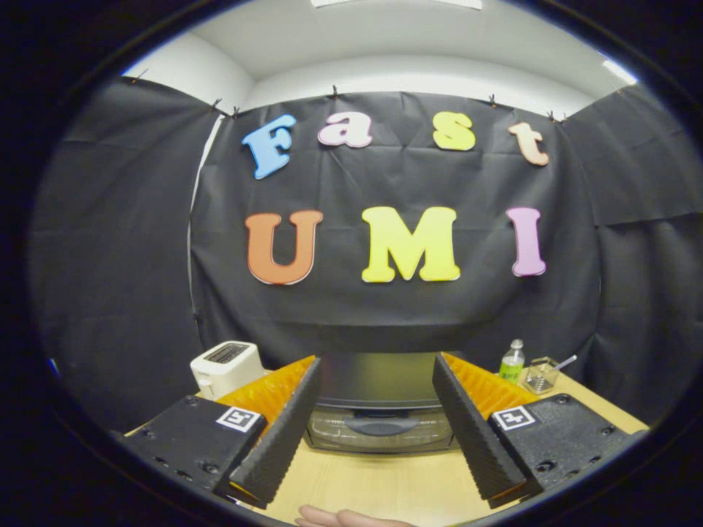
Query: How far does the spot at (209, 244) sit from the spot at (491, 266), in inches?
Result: Approximately 45.5 inches.
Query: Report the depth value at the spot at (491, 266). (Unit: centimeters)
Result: Approximately 76.8 centimeters.
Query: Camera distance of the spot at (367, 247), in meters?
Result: Approximately 0.858 meters.
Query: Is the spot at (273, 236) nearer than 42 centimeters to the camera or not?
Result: No.
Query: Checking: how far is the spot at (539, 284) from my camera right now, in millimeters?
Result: Approximately 732 millimeters.
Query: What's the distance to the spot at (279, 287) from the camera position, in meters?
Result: Approximately 0.878 meters.
